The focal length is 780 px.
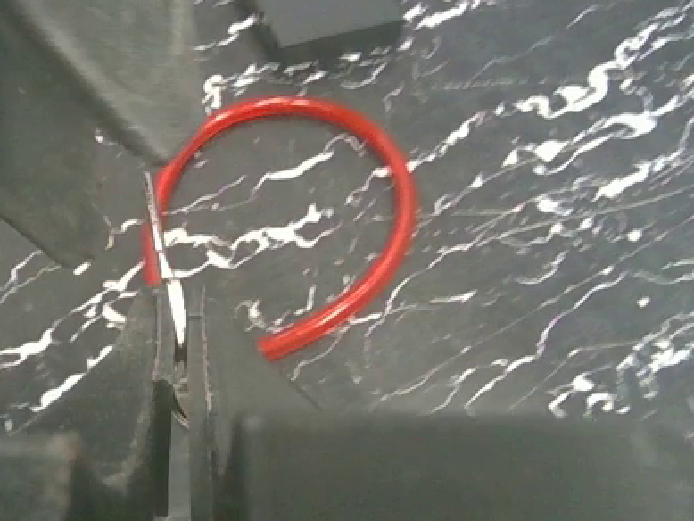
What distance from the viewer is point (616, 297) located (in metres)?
0.52

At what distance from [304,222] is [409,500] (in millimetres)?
478

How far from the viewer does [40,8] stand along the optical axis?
0.11 metres

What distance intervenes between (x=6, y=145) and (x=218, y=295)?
303 millimetres

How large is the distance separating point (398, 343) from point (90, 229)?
1.027 feet

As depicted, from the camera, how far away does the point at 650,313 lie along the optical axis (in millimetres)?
514

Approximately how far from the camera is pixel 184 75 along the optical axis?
0.12 m

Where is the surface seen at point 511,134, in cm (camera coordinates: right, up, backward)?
(11.3, 9.0, -57.5)

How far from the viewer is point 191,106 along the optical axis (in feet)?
0.41

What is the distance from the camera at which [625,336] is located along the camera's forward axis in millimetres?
502

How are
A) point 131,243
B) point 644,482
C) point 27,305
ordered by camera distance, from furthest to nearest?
point 131,243 > point 27,305 > point 644,482

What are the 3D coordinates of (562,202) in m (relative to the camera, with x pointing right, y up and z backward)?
(0.139, 0.040, -0.549)

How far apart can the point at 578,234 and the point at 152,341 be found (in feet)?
1.53

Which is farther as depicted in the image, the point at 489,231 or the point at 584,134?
the point at 584,134

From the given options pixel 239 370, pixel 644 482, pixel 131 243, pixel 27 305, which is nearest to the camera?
pixel 644 482

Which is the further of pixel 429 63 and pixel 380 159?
pixel 429 63

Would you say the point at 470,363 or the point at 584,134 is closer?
the point at 470,363

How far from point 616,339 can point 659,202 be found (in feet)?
0.38

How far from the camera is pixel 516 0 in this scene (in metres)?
0.66

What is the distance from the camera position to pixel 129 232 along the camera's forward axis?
485 mm

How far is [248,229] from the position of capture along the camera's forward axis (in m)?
0.50

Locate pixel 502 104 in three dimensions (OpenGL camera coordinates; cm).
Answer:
(11.0, 11.5, -58.9)

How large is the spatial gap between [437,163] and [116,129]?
1.471 ft
